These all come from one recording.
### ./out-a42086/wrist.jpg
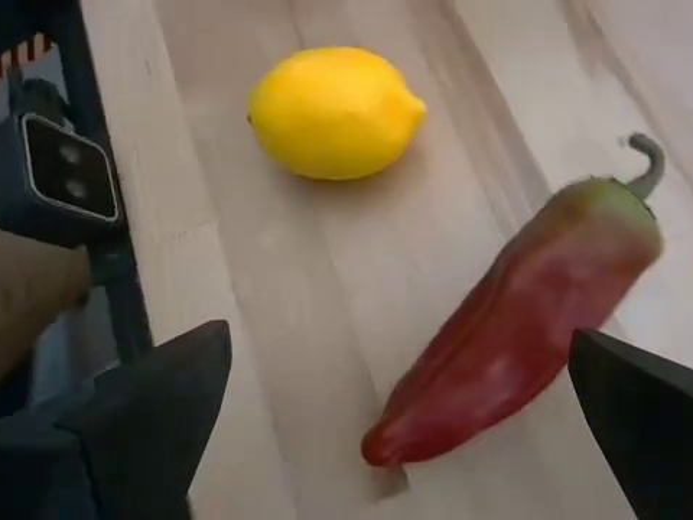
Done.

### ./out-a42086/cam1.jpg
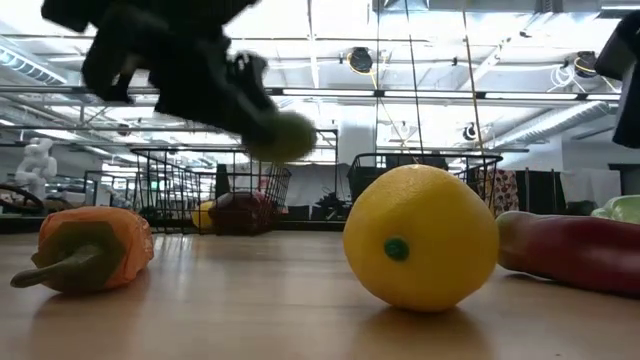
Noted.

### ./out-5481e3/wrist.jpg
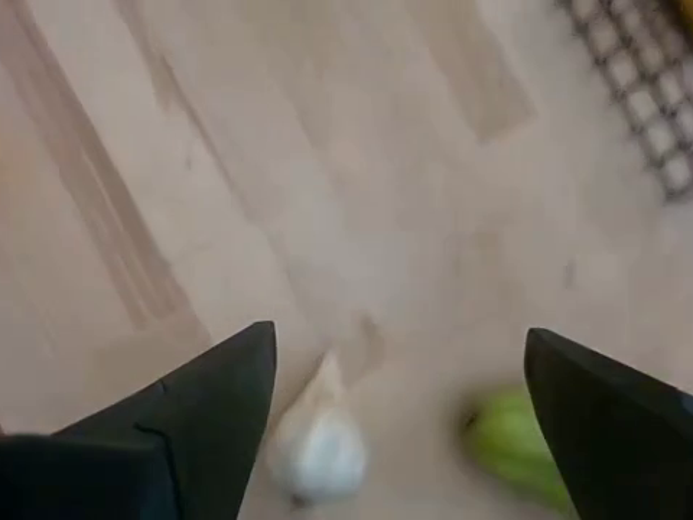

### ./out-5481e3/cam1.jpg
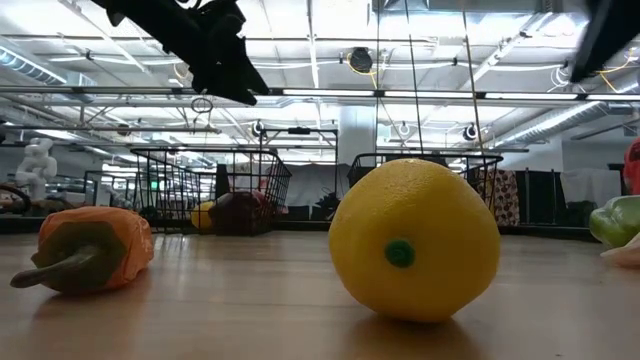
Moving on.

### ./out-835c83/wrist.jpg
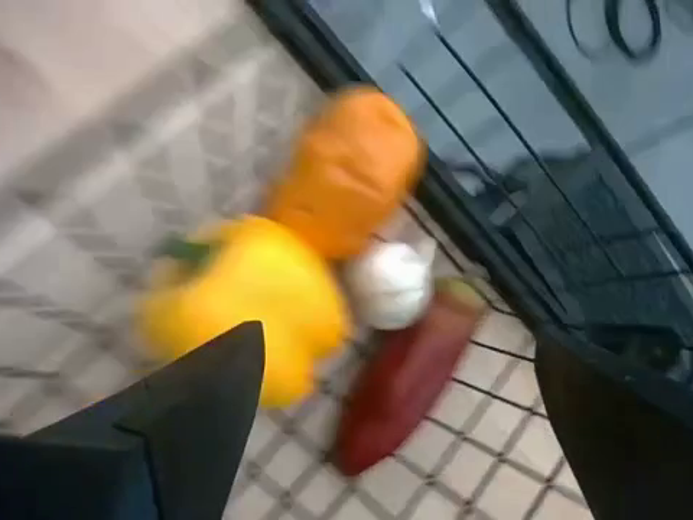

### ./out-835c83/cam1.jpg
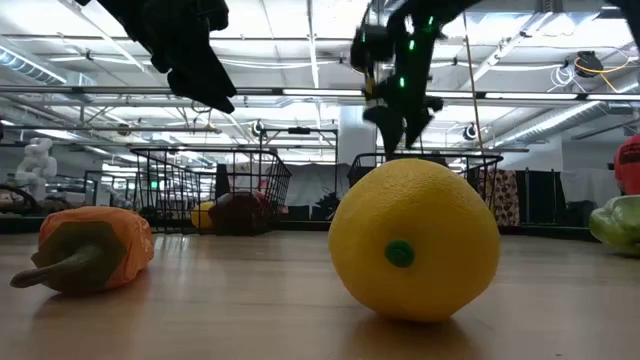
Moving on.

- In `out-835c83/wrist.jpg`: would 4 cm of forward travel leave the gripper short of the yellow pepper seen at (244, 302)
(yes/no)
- Yes
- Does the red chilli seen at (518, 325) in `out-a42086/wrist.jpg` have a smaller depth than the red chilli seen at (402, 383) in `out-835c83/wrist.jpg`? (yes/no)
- Yes
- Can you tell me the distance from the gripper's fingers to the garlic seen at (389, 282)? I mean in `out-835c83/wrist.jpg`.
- 11.7 cm
